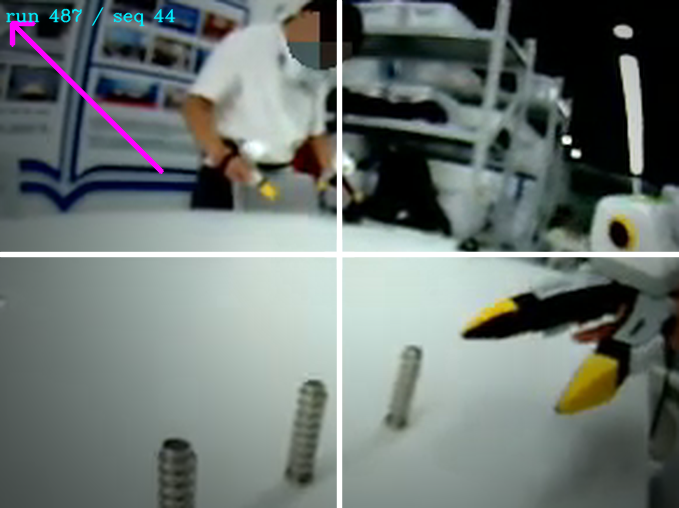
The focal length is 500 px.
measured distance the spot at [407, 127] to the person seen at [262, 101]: 1.14 meters
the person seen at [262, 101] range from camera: 1.47 meters
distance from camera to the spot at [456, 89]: 2.87 meters
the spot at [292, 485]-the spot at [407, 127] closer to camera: The spot at [292, 485]
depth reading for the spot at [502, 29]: 2.06 meters
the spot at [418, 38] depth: 2.44 meters
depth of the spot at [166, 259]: 0.72 meters
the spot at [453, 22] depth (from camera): 2.34 meters
